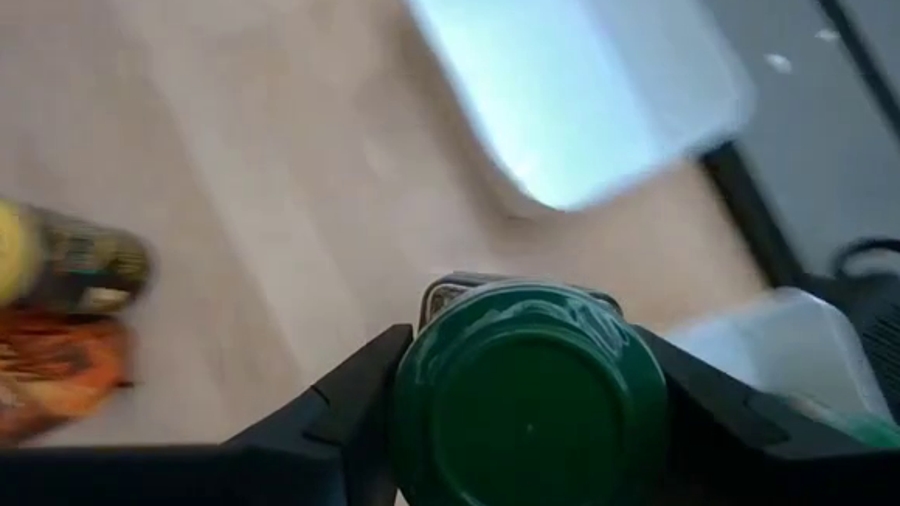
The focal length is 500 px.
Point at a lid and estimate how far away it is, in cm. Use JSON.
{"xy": [2, 249], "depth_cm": 19.3}
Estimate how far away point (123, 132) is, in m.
0.308
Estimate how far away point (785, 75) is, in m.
1.310
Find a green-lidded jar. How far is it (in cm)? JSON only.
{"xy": [529, 408], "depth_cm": 7.2}
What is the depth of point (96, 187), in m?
0.303
